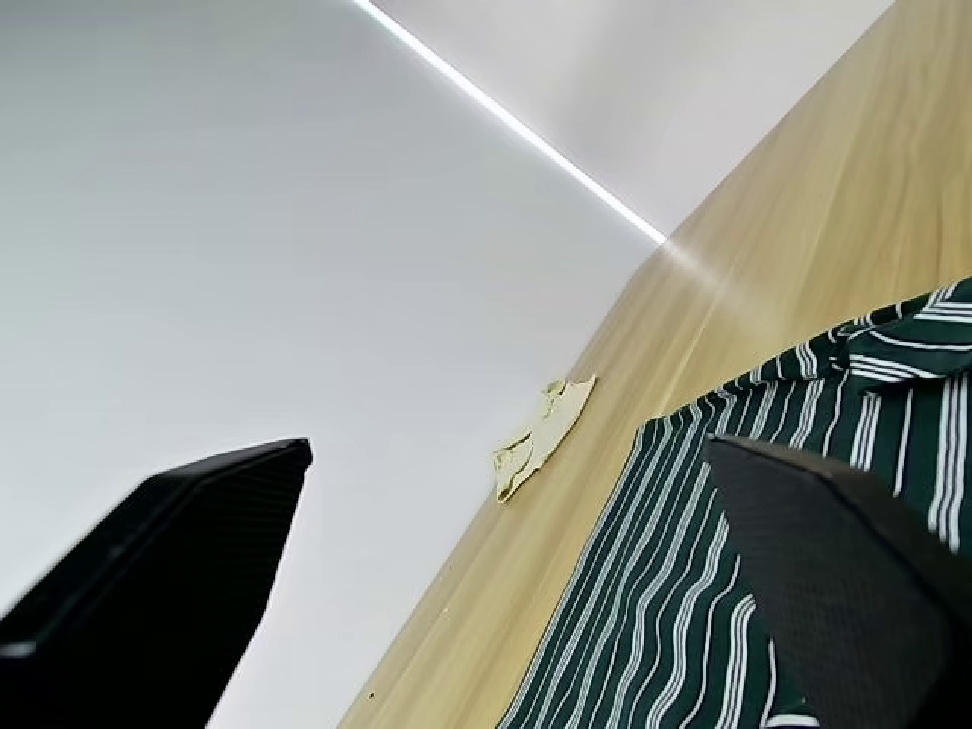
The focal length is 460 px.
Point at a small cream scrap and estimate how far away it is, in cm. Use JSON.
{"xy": [541, 435], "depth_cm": 70.4}
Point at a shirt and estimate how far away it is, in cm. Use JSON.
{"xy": [684, 608], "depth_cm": 23.4}
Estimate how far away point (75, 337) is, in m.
0.603
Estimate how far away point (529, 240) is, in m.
0.896
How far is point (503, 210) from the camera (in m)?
0.894
